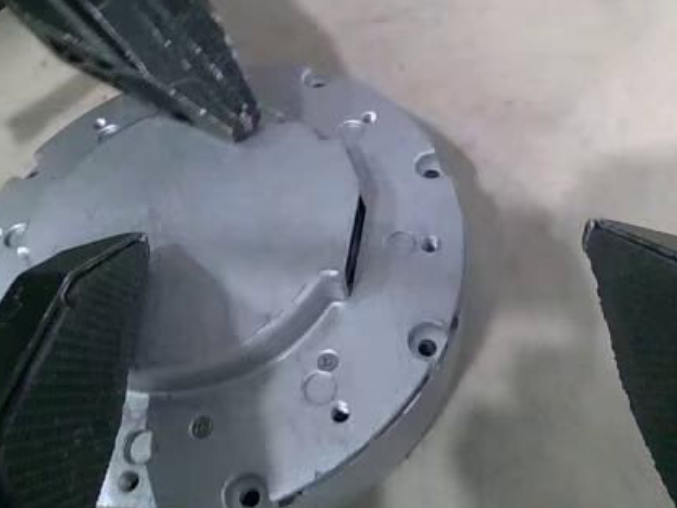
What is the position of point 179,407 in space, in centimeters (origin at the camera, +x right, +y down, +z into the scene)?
(-2.4, 2.3, 9.9)

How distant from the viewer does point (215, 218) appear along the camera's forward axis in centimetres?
11.2

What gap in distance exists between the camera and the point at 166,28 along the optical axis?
109 millimetres

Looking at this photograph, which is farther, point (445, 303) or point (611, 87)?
point (611, 87)

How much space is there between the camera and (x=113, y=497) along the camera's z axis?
0.10m

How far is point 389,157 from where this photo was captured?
120 millimetres

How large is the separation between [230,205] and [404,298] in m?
0.03

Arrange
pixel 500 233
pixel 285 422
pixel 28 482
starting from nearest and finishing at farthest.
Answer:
pixel 28 482
pixel 285 422
pixel 500 233

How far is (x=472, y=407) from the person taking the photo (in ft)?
0.41

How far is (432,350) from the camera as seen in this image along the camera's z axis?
0.10 m

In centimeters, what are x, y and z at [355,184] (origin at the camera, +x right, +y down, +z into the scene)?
(0.3, -1.2, 11.2)

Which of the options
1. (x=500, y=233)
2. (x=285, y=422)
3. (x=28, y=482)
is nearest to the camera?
(x=28, y=482)

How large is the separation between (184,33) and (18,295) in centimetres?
5.8

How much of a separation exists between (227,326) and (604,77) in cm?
11.4

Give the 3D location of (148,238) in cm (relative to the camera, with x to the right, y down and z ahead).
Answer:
(-3.3, -0.3, 11.2)

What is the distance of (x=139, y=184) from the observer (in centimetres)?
11.8

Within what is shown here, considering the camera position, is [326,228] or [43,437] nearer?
[43,437]

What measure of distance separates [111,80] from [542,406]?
0.10 metres

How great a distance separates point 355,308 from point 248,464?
0.03 meters

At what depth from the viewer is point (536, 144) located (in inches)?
5.94

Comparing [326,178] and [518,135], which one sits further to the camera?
[518,135]

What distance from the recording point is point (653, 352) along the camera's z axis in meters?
0.08

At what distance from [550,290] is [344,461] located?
0.06m
